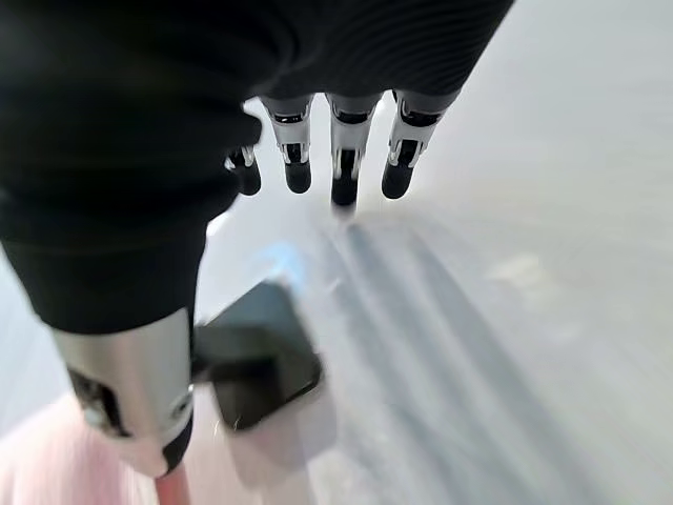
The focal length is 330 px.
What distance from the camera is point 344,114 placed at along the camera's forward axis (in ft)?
0.503

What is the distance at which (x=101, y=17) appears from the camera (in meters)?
0.042

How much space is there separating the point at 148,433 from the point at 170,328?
0.196 ft

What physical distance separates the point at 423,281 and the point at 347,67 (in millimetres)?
163

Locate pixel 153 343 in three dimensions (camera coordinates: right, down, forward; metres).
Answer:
(-0.044, 0.020, 0.087)

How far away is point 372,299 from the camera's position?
0.761 feet

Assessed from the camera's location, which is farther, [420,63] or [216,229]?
[216,229]

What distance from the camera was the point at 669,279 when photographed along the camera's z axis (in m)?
0.170

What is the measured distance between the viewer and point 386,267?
0.773ft

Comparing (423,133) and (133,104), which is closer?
(133,104)

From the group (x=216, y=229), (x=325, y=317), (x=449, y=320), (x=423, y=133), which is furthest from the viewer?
(x=216, y=229)

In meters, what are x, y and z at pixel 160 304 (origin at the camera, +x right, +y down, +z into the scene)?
(-0.035, 0.008, 0.072)

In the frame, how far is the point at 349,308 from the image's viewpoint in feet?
0.776

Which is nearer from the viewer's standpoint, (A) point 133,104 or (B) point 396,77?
(A) point 133,104

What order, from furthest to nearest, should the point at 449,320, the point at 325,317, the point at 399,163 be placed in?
the point at 325,317 > the point at 449,320 > the point at 399,163

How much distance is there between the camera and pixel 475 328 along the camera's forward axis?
20.1 centimetres

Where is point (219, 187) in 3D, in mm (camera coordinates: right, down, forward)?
(-20, -16, 65)

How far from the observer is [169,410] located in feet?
0.391

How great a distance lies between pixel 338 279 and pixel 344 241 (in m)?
0.031

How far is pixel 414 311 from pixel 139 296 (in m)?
0.182

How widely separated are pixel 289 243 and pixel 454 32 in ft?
0.697

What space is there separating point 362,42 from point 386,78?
0.055 ft

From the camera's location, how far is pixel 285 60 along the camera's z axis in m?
0.064
